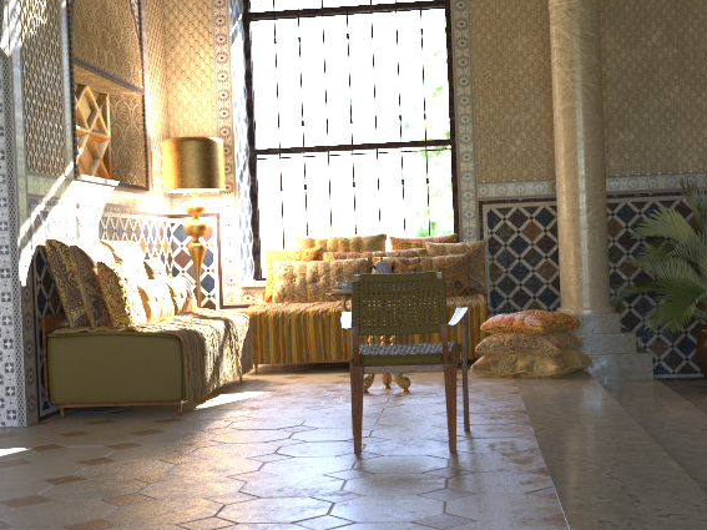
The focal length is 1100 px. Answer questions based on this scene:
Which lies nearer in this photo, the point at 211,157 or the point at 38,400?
the point at 38,400

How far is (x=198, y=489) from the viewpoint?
6473 mm

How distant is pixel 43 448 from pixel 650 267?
23.1ft

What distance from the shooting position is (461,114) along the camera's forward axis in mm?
13784

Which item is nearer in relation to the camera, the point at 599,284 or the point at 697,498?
the point at 697,498

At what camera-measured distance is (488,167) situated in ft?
45.2

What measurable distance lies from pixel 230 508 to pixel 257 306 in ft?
23.9

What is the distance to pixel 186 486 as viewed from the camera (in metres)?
6.55

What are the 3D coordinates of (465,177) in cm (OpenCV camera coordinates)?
(140, -109, 1379)

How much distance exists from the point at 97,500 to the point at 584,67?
8.46 m

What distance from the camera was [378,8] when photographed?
14.8 m

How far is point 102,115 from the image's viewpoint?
12537 mm

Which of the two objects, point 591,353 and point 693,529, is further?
point 591,353

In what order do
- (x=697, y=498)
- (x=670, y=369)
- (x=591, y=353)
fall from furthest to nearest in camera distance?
1. (x=670, y=369)
2. (x=591, y=353)
3. (x=697, y=498)

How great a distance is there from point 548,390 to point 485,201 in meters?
4.00

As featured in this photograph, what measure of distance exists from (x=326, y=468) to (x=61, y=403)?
3550 millimetres

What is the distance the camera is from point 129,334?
9.51m

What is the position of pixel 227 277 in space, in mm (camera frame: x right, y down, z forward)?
(-1613, 160, 14118)

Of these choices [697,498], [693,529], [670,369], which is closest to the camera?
[693,529]

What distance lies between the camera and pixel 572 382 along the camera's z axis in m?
10.9

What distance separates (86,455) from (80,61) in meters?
4.68

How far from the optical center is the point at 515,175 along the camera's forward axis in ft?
45.0

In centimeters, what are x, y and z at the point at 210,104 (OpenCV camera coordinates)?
(-184, -206, 1412)
